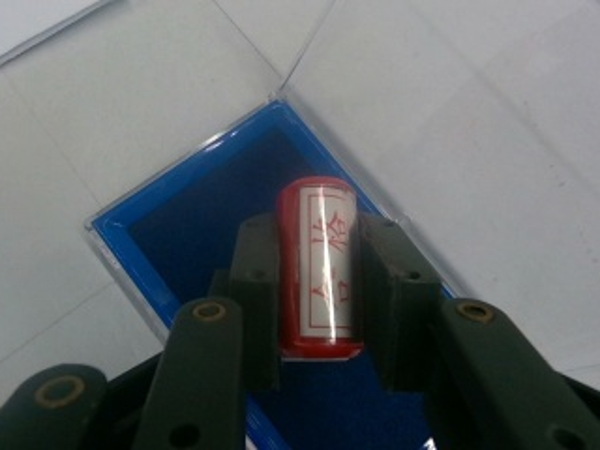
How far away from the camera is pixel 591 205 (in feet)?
0.61

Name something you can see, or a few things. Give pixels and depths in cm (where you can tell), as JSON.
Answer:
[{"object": "red cylindrical stamp", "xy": [315, 269], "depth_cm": 9.4}, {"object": "blue-lined clear case", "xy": [167, 233]}]

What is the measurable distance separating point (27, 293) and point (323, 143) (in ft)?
0.39

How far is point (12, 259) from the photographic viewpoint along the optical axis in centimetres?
14.1

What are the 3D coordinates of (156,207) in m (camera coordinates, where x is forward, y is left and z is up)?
(0.137, 0.049, 0.006)

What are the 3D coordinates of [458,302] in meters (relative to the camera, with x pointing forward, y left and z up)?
(0.075, -0.028, -0.014)

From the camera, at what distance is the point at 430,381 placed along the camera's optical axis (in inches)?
3.01

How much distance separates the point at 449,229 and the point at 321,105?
0.07 meters

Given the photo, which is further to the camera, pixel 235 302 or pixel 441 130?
pixel 441 130

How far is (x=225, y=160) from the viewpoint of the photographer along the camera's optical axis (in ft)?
0.48

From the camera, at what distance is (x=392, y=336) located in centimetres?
7.7

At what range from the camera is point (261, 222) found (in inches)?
4.32

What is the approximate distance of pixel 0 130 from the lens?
0.15 m

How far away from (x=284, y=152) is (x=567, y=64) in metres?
0.15

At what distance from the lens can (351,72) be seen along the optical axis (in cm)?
18.2

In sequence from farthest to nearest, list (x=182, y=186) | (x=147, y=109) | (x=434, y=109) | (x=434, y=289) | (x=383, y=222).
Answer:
1. (x=434, y=109)
2. (x=147, y=109)
3. (x=182, y=186)
4. (x=383, y=222)
5. (x=434, y=289)

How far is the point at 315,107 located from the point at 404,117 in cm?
3.9

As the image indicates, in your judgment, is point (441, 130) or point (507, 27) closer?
point (441, 130)
